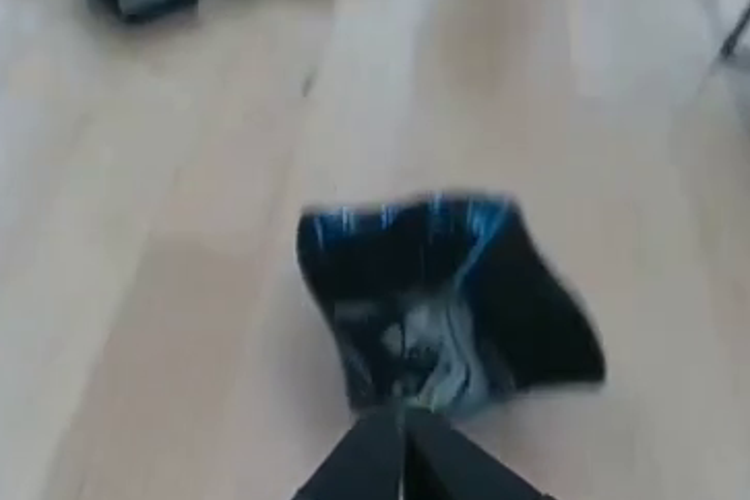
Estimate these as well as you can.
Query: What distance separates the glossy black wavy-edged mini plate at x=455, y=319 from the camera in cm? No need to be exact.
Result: 24
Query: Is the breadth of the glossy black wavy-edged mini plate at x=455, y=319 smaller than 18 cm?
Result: Yes.
